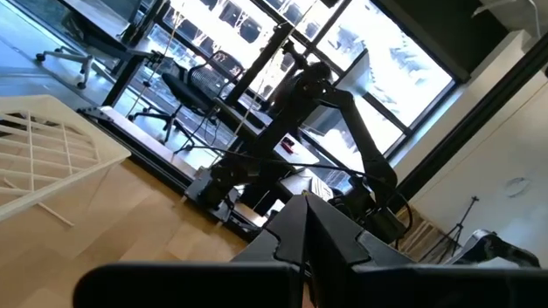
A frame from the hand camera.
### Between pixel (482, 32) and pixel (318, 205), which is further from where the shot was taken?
Pixel (482, 32)

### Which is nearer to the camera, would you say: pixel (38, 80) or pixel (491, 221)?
Pixel (38, 80)

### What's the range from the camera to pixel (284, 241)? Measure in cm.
7 cm

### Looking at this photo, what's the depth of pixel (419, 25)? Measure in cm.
307 cm

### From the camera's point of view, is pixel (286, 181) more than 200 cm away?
No

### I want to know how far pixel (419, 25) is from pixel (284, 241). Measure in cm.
369 cm

